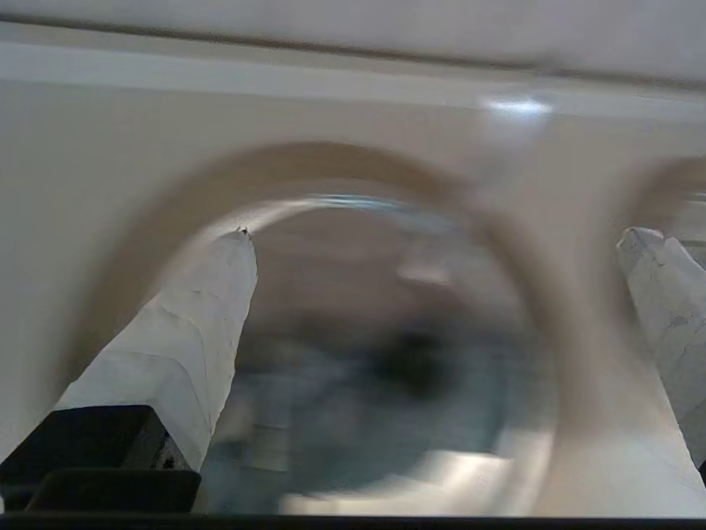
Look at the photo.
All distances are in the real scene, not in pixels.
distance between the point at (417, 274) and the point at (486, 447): 120 mm
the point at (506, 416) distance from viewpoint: 303 mm
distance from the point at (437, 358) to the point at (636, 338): 168 mm
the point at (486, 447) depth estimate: 295 mm
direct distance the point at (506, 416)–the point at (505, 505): 53 mm
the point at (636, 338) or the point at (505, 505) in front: the point at (505, 505)
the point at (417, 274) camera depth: 324 mm
